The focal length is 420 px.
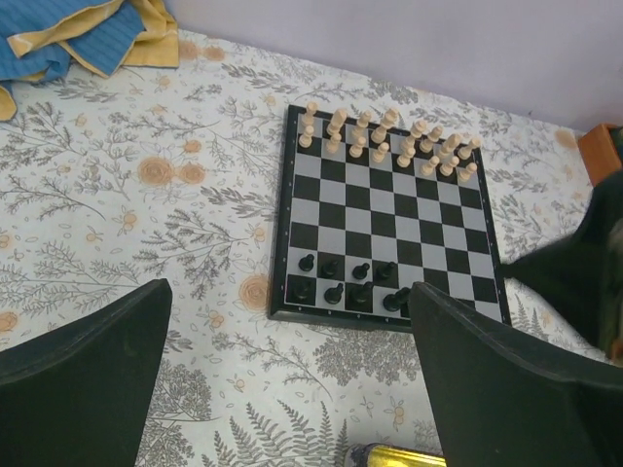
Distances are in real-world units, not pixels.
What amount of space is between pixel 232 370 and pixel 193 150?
0.259 m

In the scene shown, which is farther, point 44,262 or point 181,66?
point 181,66

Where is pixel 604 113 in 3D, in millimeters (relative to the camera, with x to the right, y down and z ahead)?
(475, -195, 692)

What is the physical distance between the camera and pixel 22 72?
17.52 inches

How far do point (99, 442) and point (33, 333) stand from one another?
1.119 feet

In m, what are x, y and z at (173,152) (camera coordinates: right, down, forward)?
(-0.162, -0.095, 0.487)

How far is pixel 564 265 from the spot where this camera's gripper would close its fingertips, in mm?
163

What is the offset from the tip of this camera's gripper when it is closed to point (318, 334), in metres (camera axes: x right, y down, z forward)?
(0.014, 0.085, 0.287)

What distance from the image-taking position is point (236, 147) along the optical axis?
1.687ft

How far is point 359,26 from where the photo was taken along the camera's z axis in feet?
1.879

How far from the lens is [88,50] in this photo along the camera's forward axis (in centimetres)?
49.0

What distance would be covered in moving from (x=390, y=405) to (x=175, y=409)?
8.27 inches

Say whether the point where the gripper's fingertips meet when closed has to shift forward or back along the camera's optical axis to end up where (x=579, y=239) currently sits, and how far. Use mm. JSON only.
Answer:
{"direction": "forward", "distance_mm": 54}

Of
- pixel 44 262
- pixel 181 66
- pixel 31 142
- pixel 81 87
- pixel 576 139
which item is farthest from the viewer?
pixel 576 139

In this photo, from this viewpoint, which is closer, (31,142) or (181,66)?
(31,142)

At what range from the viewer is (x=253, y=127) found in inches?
21.07

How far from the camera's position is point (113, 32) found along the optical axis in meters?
0.504

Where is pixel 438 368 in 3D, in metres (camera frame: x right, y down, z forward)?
(0.036, 0.039, 0.120)

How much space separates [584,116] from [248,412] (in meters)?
0.697

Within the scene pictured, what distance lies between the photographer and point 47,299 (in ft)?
1.246

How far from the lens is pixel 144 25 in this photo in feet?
1.755

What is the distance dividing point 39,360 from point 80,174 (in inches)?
16.82

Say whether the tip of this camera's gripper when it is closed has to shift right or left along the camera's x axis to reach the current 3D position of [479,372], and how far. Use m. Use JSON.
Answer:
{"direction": "right", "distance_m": 0.045}

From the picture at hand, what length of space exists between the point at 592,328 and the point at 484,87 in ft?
1.733

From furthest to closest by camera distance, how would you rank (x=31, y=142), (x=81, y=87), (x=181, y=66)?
(x=181, y=66) > (x=81, y=87) > (x=31, y=142)

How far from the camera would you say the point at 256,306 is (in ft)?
1.417

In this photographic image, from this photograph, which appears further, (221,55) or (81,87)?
(221,55)
